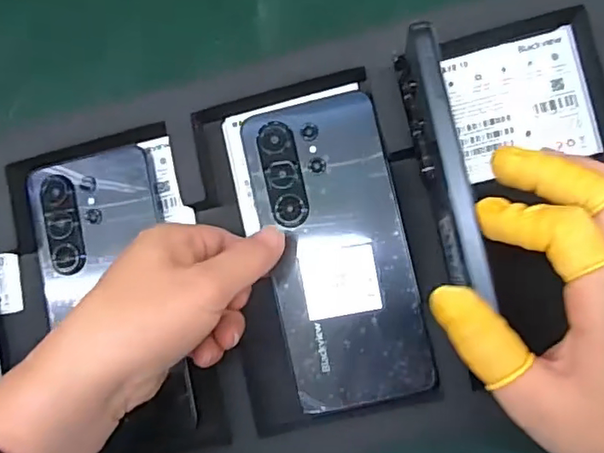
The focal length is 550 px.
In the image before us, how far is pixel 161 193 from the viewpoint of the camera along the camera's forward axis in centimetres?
33.8

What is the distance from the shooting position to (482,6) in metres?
0.30

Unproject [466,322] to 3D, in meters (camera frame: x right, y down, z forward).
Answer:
(0.065, 0.038, 0.213)

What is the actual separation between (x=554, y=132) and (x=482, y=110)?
0.04m

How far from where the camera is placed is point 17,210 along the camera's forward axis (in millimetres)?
337

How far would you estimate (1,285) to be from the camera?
353mm

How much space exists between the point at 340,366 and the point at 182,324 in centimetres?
10.0

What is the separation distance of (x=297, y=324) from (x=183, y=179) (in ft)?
0.34

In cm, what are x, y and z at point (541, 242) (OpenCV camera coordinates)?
(9.1, 0.6, 20.4)

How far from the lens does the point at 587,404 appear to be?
19.7cm

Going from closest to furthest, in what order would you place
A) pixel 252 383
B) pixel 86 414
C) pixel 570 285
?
pixel 570 285 < pixel 86 414 < pixel 252 383

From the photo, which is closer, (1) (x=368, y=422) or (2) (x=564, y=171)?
(2) (x=564, y=171)

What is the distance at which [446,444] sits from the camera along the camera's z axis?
297 mm

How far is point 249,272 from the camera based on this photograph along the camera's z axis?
0.27m

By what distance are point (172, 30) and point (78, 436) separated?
246 mm

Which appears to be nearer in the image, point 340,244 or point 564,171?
point 564,171

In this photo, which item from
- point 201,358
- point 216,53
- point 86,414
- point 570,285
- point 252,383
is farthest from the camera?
point 216,53

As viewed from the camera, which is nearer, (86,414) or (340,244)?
(86,414)

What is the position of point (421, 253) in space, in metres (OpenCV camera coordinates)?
(0.065, 0.015, 0.296)

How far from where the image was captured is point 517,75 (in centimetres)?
30.5

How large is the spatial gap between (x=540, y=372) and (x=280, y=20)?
25.2 centimetres

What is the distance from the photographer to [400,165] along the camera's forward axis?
0.30 meters

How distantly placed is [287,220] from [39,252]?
5.97 inches
